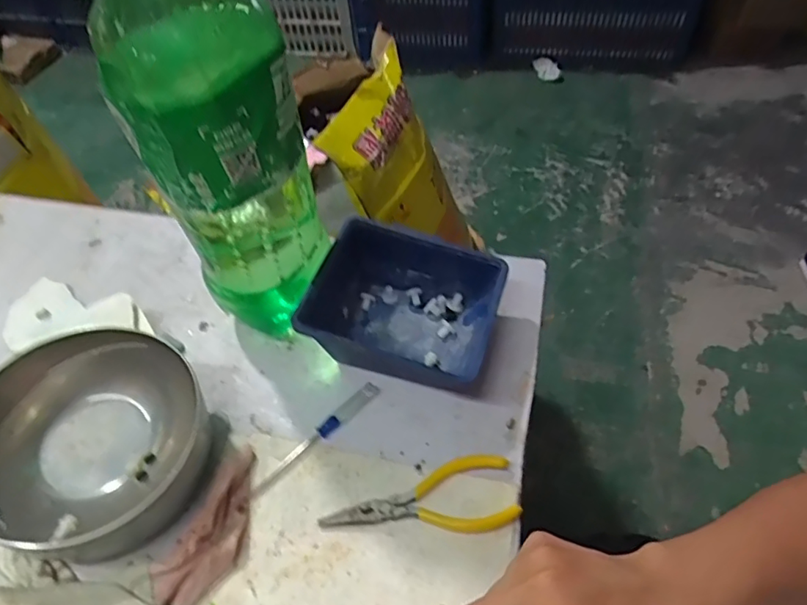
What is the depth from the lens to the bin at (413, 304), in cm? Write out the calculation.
Edges: (312, 280), (492, 333)
Real span across the line of sight ≈ 14.9 cm
Span in pixels = √((492 - 312)² + (333 - 280)²) = 188 px
Focal length ≈ 550 px
Distance = focal length × real span / span in pixels = 550 × 14.9 / 188 = 43.6 cm
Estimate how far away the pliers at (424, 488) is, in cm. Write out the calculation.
Edges: (322, 517), (519, 516)
Real span across the line of sight ≈ 13.0 cm
Span in pixels = √((519 - 322)² + (517 - 516)²) = 197 px
Distance = focal length × real span / span in pixels = 550 × 13.0 / 197 = 36.3 cm
